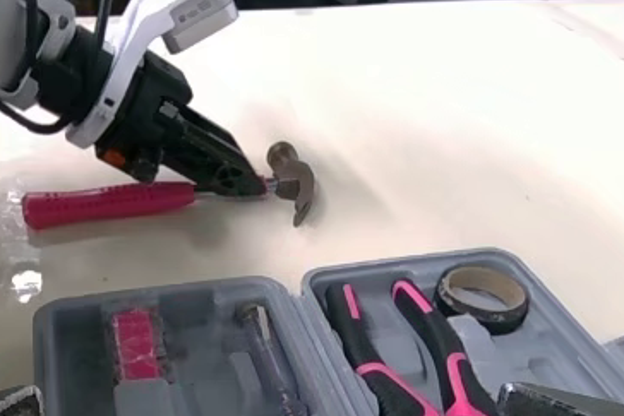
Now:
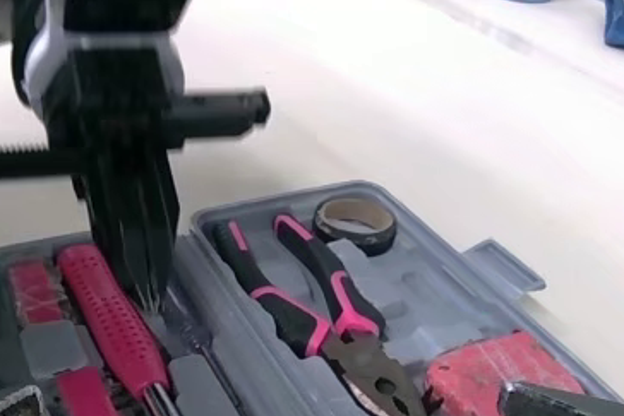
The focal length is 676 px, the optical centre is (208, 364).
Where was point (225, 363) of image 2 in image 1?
out of view
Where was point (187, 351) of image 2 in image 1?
out of view
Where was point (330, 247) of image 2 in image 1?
[450, 322]
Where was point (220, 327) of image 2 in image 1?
[319, 405]
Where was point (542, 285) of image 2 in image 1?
out of view
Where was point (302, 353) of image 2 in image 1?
out of view
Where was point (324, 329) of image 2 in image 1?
out of view
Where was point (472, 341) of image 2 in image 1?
out of view
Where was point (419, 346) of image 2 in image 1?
out of view
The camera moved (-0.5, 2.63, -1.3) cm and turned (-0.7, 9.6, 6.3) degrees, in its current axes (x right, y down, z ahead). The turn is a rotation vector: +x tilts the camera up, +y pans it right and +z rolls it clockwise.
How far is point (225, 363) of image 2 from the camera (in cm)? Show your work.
In image 1: out of view, so can't triangulate
Depth: about 27.9 cm
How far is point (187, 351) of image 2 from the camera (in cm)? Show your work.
In image 1: out of view, so can't triangulate
Depth: about 28.7 cm
